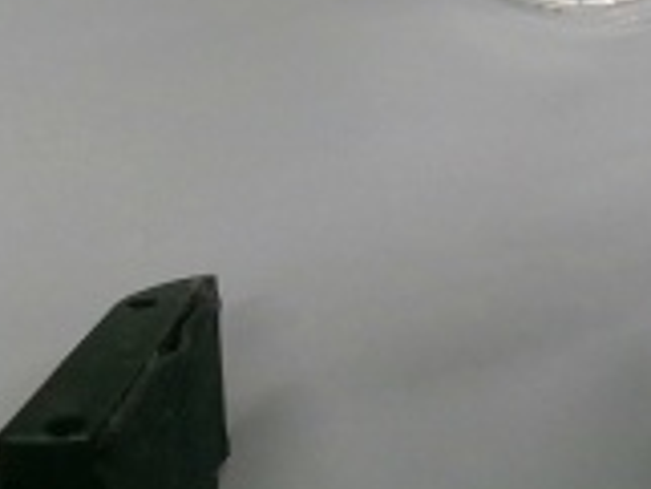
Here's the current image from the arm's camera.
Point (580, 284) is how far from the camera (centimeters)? 17.7 centimeters from the camera.
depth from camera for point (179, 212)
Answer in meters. I'd say 0.192 meters.
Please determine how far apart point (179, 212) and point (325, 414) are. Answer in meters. Approximately 0.057 meters.
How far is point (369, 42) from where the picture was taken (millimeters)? The depth is 212 millimeters.
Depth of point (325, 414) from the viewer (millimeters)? Roughly 164 millimeters.
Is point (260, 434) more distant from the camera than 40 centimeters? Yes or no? No.
